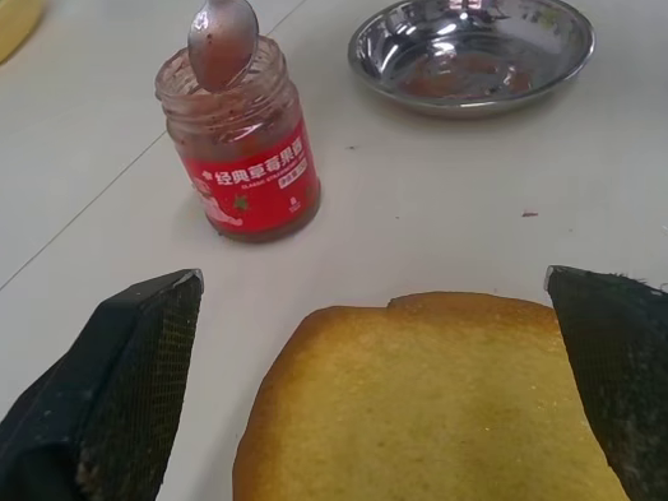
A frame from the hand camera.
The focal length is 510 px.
Looking at this photo, is pixel [565, 279] farther from the camera than the spoon near [222, 31]? True or false?
false
How far off is pixel [3, 293] from whoever took this picture? Tell me briefly.
It's about 10 in away.
Say the depth of pixel [404, 250]. Tell me briefly.
It's roughly 9 in from the lens.
Which lies at the greater depth: pixel [274, 228] or pixel [7, 88]? Tell me briefly.
Pixel [7, 88] lies farther out.
Which has the larger depth value, pixel [561, 487] or pixel [513, 5]? Tell me briefly.
Pixel [513, 5] lies farther out.
